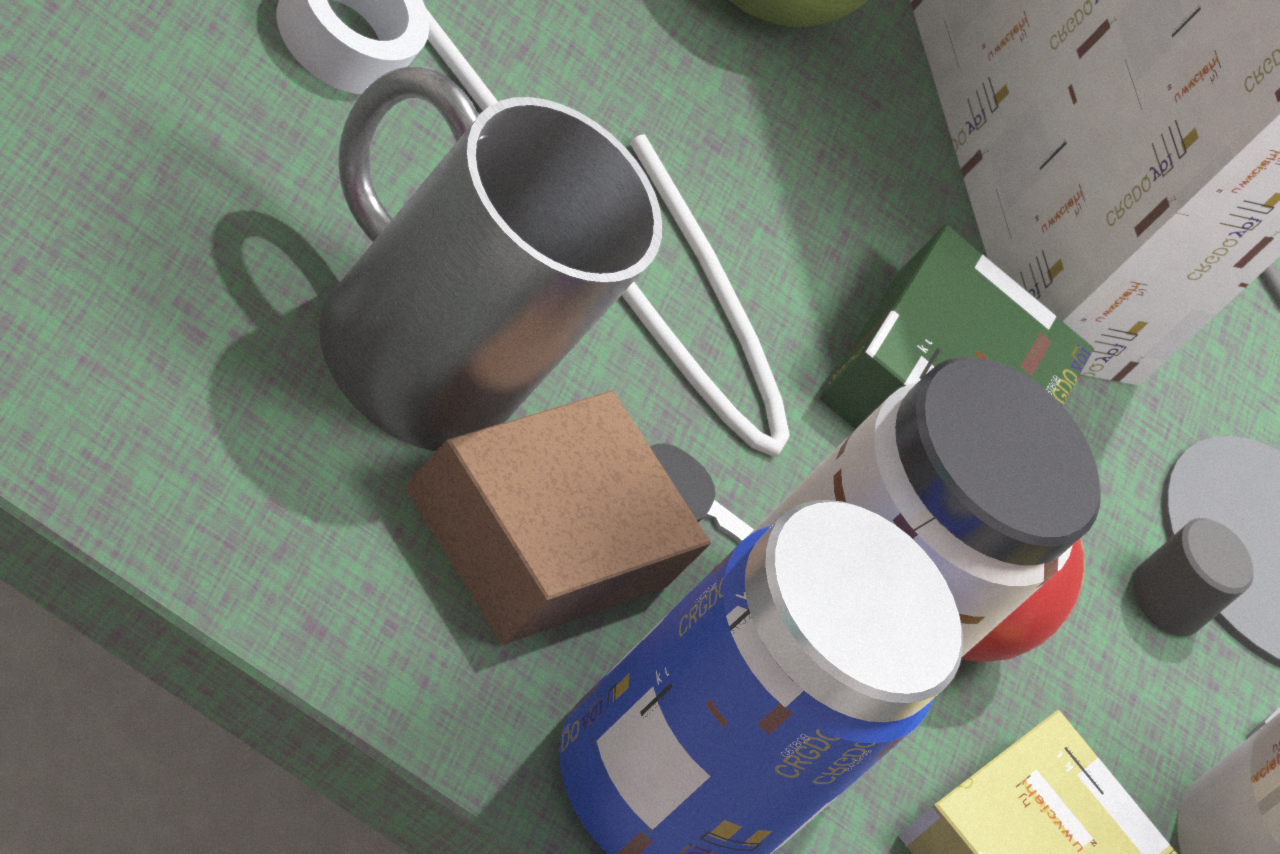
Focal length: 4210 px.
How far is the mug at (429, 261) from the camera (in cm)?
131.6
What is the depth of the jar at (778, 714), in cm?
122.9
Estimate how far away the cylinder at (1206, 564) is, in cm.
147.3
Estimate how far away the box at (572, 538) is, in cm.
134.4
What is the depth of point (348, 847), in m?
2.026
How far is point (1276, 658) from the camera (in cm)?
148.4
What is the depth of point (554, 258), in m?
1.333
